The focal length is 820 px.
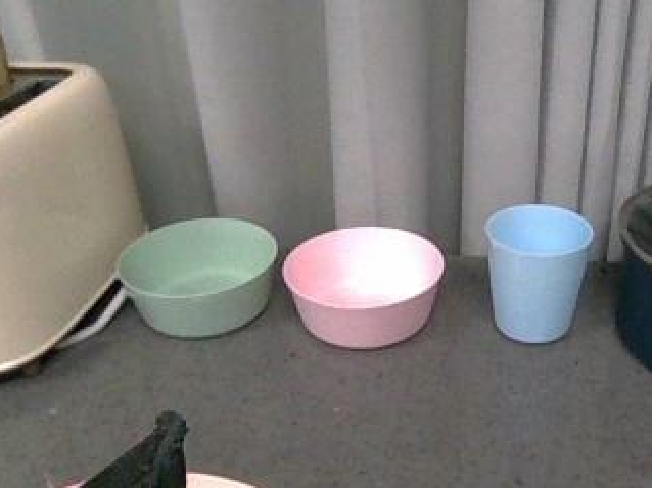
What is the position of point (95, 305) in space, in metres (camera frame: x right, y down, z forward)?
(-0.174, 0.048, 0.655)

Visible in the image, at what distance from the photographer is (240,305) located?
61.0 centimetres

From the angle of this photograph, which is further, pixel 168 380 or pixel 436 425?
pixel 168 380

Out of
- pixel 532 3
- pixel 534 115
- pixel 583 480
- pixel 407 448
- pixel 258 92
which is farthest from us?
pixel 258 92

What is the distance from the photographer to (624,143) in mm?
612

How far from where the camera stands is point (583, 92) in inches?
23.50

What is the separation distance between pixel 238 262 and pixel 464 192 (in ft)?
0.645

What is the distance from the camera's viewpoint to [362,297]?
64.3cm

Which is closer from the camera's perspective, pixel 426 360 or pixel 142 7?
pixel 426 360

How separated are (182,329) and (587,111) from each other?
1.127 ft

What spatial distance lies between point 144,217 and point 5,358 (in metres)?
0.197

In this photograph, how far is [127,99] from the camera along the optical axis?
718 mm

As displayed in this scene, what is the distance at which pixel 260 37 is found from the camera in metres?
0.655

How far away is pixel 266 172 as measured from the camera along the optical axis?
0.708m

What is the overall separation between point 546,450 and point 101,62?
472mm

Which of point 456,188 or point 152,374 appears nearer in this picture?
point 152,374

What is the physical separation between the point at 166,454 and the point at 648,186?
0.607m

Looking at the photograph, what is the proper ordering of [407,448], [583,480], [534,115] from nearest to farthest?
[583,480]
[407,448]
[534,115]

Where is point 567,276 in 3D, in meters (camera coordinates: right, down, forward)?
(0.165, 0.022, 0.541)

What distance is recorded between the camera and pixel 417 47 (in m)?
0.617

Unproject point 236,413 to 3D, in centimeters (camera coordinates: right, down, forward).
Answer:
(-5.6, 11.0, 53.6)

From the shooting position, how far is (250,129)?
68.5 cm

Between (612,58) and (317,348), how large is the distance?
0.986 ft
